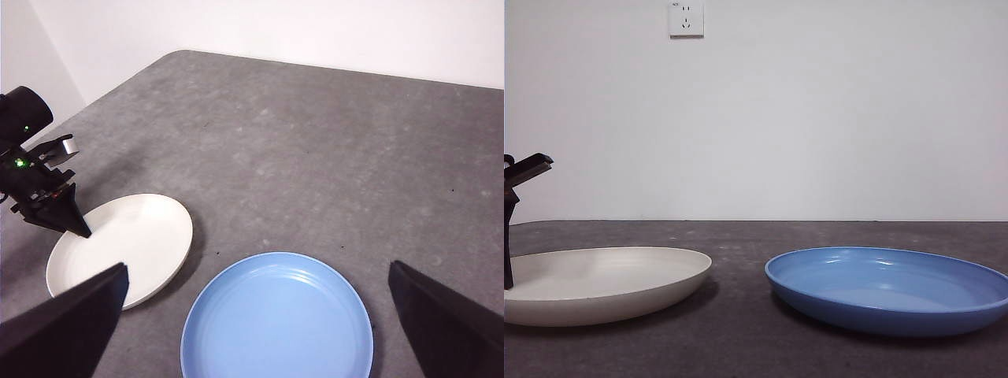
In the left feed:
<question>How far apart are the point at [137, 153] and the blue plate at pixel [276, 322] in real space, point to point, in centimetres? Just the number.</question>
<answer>43.7</answer>
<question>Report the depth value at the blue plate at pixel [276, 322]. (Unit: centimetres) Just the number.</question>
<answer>39.8</answer>
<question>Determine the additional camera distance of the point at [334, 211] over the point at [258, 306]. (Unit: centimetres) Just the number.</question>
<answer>9.6</answer>
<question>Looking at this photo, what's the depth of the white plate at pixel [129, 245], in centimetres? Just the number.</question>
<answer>50.5</answer>
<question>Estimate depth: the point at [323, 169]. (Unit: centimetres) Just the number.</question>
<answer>57.1</answer>
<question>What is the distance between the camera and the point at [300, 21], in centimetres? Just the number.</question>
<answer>77.6</answer>
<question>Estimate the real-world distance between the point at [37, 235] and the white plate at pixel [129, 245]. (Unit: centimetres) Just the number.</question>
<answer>17.7</answer>
